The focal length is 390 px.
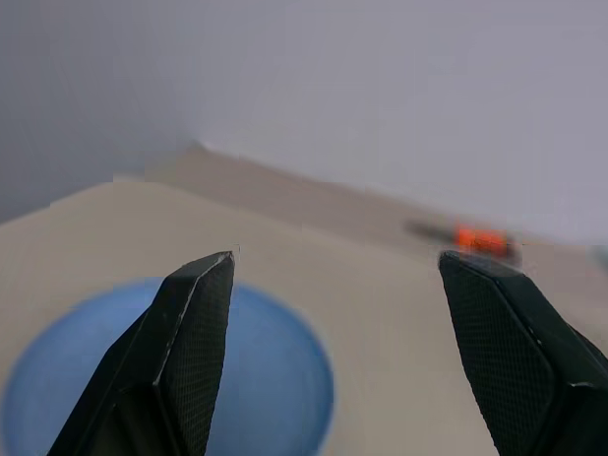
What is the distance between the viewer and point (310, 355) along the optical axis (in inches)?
10.91

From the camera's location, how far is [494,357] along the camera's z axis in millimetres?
74

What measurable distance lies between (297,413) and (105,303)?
15.4 cm

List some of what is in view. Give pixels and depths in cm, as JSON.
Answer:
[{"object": "blue plate", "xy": [272, 388], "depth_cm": 24.9}]

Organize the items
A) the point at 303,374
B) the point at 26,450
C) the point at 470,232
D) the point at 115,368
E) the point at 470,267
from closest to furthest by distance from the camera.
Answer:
the point at 115,368 → the point at 470,267 → the point at 26,450 → the point at 303,374 → the point at 470,232

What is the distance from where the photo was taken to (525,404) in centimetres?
6.5

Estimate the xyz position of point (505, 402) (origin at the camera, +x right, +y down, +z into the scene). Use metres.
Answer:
(0.037, 0.032, 0.070)

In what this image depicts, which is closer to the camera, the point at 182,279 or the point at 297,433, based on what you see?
the point at 182,279

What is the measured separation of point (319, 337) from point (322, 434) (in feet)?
0.31

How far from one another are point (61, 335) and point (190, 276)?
0.21 metres

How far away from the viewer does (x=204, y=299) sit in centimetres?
7.8

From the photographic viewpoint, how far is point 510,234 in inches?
24.85

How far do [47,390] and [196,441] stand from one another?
0.634 ft

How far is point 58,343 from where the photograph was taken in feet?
0.78

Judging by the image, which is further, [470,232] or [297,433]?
[470,232]

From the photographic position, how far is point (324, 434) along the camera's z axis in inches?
8.78

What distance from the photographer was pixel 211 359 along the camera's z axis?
80 millimetres

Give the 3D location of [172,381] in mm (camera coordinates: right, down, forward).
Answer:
(-21, 24, 61)
